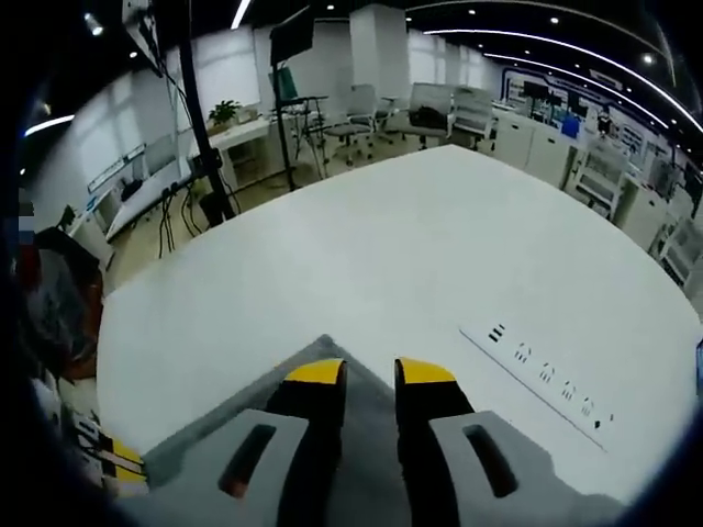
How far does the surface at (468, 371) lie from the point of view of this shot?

0.21 m

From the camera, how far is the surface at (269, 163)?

2.62 m

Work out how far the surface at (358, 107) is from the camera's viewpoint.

2.78 m

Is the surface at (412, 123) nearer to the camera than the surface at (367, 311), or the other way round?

The surface at (367, 311)

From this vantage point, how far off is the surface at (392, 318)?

0.27 m

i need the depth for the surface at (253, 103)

3.14 m

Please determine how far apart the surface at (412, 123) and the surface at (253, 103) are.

2.98 m

